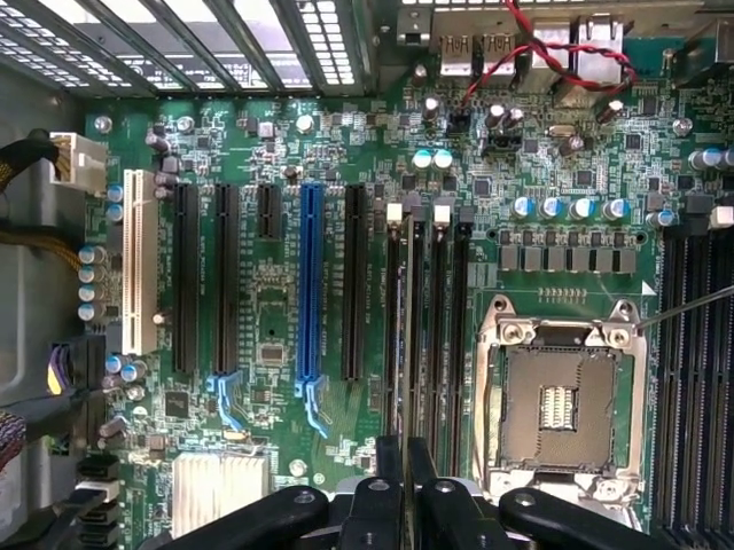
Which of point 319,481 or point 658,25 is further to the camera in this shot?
point 319,481

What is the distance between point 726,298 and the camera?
19.8cm

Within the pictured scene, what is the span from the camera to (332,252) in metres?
0.215

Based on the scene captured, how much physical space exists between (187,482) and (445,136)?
0.666 feet

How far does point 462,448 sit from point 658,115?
0.177 meters

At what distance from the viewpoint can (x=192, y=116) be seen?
0.218 m

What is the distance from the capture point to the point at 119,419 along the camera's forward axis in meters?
0.222

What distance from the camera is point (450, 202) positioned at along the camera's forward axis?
20.7 cm

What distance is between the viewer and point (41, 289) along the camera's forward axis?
20.6 centimetres

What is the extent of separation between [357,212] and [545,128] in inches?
3.72

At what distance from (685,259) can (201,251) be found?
22.4 cm

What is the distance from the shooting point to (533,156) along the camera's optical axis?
0.206 meters

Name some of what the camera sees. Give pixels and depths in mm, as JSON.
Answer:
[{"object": "processor socket", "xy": [559, 394], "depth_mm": 207}]

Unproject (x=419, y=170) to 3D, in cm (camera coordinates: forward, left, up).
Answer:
(20.9, -2.5, 5.1)

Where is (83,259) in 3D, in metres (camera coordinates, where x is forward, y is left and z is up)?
(0.214, 0.135, 0.010)

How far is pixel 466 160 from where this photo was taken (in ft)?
0.685

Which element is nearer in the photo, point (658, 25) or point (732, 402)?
point (658, 25)

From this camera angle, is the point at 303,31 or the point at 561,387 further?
the point at 561,387
